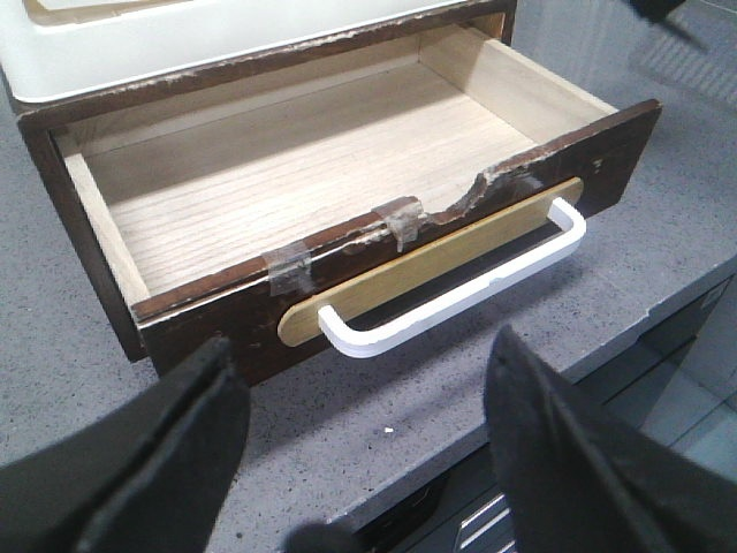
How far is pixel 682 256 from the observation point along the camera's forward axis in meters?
0.498

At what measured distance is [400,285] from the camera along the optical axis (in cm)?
28.9

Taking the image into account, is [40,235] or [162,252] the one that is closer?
[162,252]

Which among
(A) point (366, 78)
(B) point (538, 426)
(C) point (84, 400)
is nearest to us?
(B) point (538, 426)

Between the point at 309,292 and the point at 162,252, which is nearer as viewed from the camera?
the point at 309,292

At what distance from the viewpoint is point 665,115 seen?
66.6 centimetres

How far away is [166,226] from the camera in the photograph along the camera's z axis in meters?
0.359

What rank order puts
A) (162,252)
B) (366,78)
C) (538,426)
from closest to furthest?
(538,426) < (162,252) < (366,78)

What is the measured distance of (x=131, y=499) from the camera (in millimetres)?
70

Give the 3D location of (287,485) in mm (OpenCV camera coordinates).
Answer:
(-52, 149, 360)

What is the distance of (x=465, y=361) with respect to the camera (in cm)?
42.5

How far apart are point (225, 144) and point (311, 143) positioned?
0.064 m

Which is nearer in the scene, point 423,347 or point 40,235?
point 423,347

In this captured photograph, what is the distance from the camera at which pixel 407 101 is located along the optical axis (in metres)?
0.467

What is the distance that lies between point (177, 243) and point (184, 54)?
110mm

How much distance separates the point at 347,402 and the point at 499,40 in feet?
0.978

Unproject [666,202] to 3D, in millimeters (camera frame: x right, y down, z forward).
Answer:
(288, -47, 552)

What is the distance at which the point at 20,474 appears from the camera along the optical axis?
2.65 inches

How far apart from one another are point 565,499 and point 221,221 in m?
0.310

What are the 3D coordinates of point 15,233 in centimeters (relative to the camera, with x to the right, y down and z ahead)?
(-33.2, -1.7, 53.5)

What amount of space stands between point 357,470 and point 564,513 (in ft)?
1.001

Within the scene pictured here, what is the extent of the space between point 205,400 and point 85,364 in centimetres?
38.5

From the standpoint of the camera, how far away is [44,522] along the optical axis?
5.9cm
